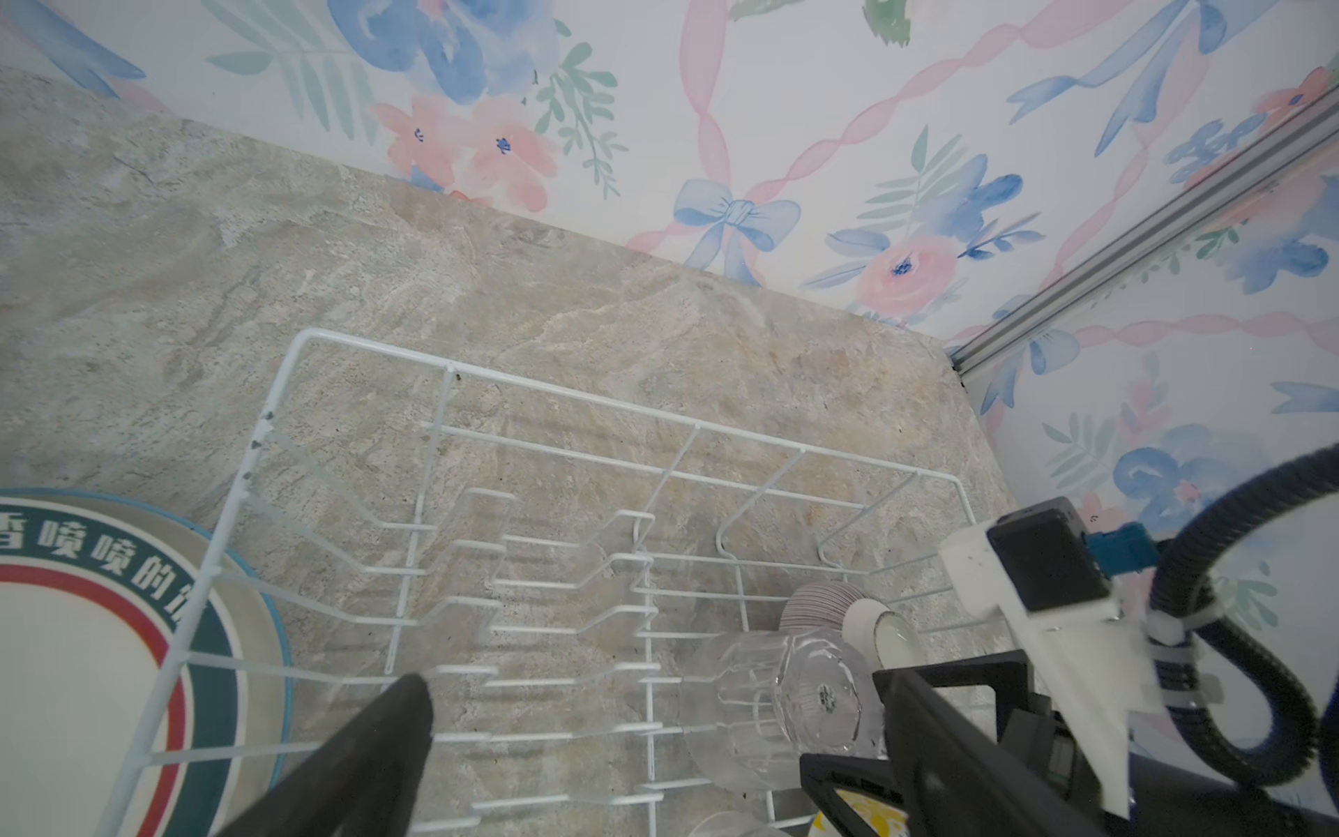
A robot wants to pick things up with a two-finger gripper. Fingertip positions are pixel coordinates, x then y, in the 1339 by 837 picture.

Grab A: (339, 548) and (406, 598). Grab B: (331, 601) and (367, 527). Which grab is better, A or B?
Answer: B

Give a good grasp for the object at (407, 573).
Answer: [[344, 590], [371, 545]]

